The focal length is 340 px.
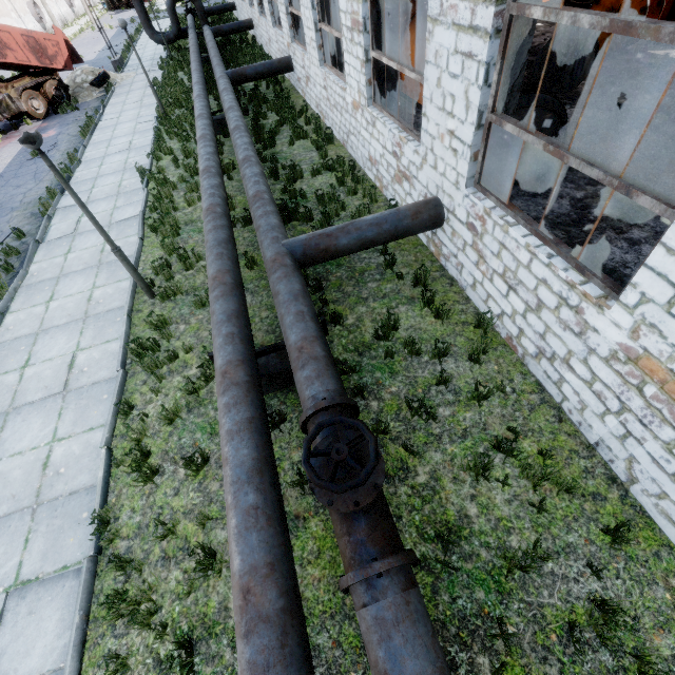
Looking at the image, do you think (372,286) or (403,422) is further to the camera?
(372,286)

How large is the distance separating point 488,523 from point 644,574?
154cm

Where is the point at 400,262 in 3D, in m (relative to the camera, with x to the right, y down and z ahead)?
(1.34, -1.61, 7.21)

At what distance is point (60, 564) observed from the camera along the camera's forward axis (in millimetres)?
4379

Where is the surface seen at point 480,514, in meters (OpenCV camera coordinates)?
(1.74, 2.15, 4.11)

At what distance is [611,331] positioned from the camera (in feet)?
11.9

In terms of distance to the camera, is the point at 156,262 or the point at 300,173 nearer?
the point at 156,262

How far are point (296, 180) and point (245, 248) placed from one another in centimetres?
316

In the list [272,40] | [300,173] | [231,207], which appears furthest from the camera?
[272,40]

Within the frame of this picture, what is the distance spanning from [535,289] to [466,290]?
5.97 feet

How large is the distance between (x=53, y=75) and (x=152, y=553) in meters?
26.1

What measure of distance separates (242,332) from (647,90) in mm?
11222

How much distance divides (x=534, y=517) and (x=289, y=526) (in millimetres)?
2980

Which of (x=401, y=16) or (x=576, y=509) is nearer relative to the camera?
(x=576, y=509)

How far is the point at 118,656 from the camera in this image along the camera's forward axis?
3.66 meters

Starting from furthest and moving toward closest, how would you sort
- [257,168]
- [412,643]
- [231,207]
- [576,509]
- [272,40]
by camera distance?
[272,40]
[231,207]
[257,168]
[576,509]
[412,643]

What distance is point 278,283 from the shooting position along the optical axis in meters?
5.35

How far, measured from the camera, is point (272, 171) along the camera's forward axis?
10.4 metres

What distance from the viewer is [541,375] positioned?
499 centimetres

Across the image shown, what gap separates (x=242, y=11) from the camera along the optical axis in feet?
89.4

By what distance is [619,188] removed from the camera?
322 cm

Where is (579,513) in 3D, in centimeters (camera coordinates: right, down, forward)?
(286, 207, 399)

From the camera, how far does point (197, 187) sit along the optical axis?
10469 mm
